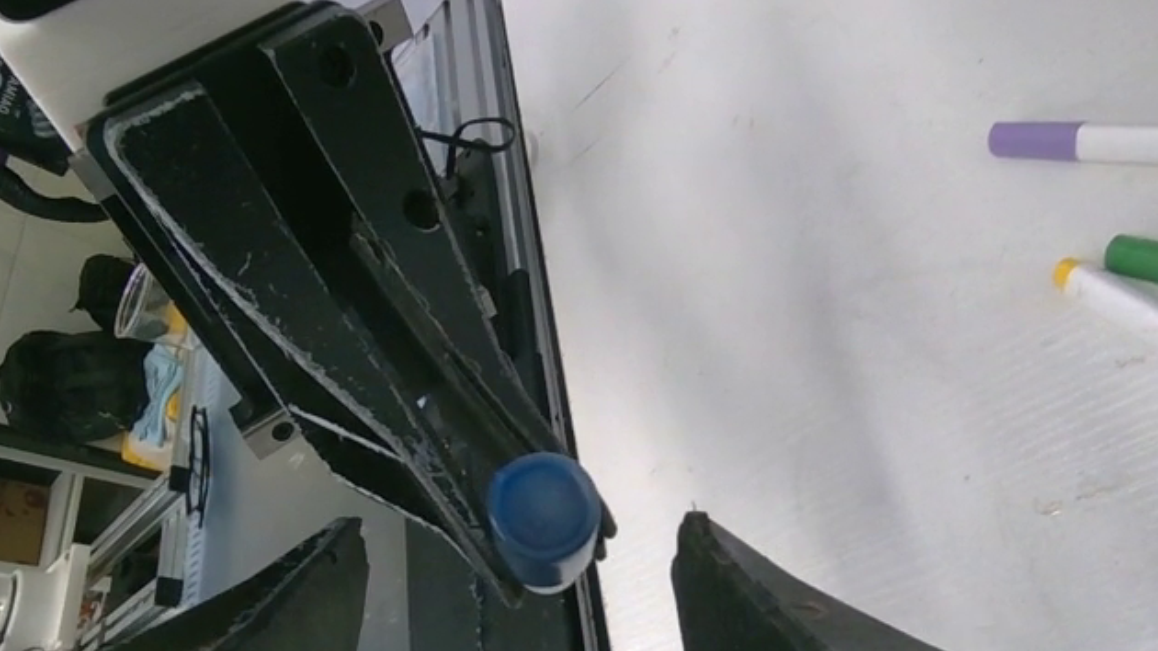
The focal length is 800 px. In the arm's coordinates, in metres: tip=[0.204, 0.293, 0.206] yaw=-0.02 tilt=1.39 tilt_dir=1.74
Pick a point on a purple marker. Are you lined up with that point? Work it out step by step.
Purple marker: at (1048, 140)
Where the gripper would land if lowered vertically: (520, 531)
Error right in the image ≈ 0.081 m
Error up in the image ≈ 0.165 m
Image right, in the arm's axes = (cos(yaw), sin(yaw)) = (cos(-0.02), sin(-0.02)) = (1.000, -0.020)
Image up, in the arm's axes = (-sin(yaw), cos(yaw)) = (0.020, 1.000)
Move = error right · image right + error up · image up = 0.081 · (1.000, -0.020) + 0.165 · (0.020, 1.000) = (0.084, 0.163) m
Goal = tip + move = (0.204, 0.293) + (0.084, 0.163) = (0.288, 0.456) m
Length of the move = √(0.084² + 0.163²) = 0.183 m
Lined up (within 0.02 m)? 0.183 ≥ 0.02, so no
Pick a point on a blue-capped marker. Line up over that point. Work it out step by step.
Blue-capped marker: at (544, 502)
Where the gripper would land if lowered vertically: (520, 531)
Error right in the image ≈ 0.009 m
Error up in the image ≈ 0.003 m
Image right, in the arm's axes = (cos(yaw), sin(yaw)) = (cos(-0.02), sin(-0.02)) = (1.000, -0.020)
Image up, in the arm's axes = (-sin(yaw), cos(yaw)) = (0.020, 1.000)
Move = error right · image right + error up · image up = 0.009 · (1.000, -0.020) + 0.003 · (0.020, 1.000) = (0.009, 0.003) m
Goal = tip + move = (0.204, 0.293) + (0.009, 0.003) = (0.213, 0.296) m
Length of the move = √(0.009² + 0.003²) = 0.009 m
Already lined up (within 0.02 m)? 0.009 < 0.02, so yes
